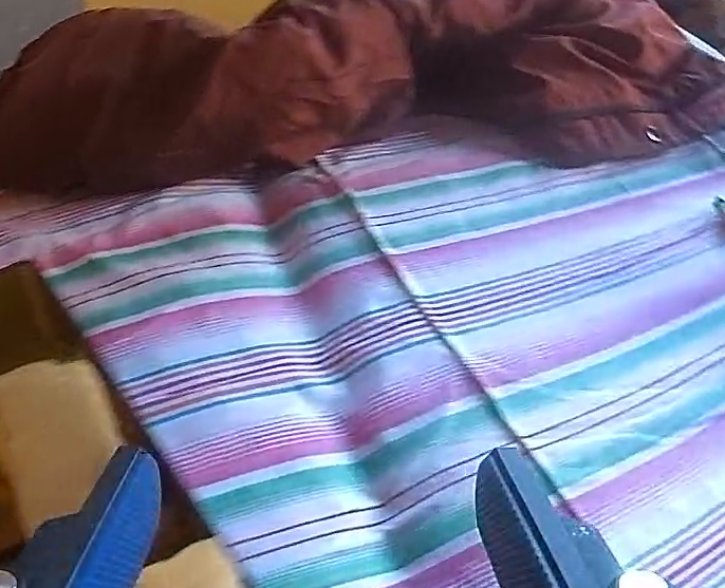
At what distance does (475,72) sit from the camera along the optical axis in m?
0.496

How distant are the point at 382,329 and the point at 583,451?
0.118m

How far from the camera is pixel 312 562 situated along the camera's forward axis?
240 mm

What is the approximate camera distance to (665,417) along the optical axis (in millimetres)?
295

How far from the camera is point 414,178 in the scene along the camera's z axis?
44.4 cm

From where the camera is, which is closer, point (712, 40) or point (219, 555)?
point (219, 555)

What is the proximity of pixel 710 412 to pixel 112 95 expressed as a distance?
0.398 metres

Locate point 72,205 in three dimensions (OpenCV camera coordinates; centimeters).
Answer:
(-19.7, -6.1, 41.1)

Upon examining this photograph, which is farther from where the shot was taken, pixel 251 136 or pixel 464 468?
pixel 251 136

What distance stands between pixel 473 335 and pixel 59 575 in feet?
0.906

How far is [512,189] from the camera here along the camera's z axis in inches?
17.37

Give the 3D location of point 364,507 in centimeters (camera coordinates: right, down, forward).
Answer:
(0.1, 9.0, 26.4)

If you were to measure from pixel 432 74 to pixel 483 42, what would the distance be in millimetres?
49

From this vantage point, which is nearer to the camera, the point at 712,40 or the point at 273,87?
the point at 273,87

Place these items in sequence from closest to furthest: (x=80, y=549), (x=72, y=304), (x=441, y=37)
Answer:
(x=80, y=549) < (x=72, y=304) < (x=441, y=37)

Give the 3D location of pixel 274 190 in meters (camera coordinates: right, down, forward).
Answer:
(-0.059, -0.070, 0.435)

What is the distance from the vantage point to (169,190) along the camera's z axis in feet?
1.371

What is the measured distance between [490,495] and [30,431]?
0.172 metres

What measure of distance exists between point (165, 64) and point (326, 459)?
264 mm

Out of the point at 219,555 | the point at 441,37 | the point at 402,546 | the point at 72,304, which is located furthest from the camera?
the point at 441,37

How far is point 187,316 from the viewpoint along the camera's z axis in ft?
1.096

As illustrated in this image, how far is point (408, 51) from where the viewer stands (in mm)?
457

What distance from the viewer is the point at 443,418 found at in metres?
0.291
